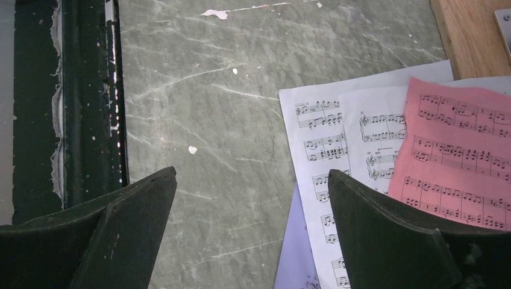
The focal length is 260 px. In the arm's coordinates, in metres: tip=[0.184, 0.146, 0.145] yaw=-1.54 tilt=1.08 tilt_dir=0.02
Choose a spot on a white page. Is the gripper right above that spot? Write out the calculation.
White page: at (309, 103)
Where the gripper would land: (253, 187)
Error right in the picture ≈ 0.066 m
Error up in the picture ≈ 0.097 m
Picture right, in the arm's axes = (cos(yaw), sin(yaw)) = (cos(-1.54), sin(-1.54)) = (0.031, -1.000)
Picture up, in the arm's axes = (-sin(yaw), cos(yaw)) = (1.000, 0.031)
Move = error right × picture right + error up × picture up = 0.066 × (0.031, -1.000) + 0.097 × (1.000, 0.031) = (0.099, -0.063) m
Target = tip + move = (0.184, 0.146) + (0.099, -0.063) = (0.283, 0.083) m
Length of the move = √(0.099² + (-0.063)²) = 0.117 m
Lined up (within 0.02 m)? 0.117 ≥ 0.02, so no
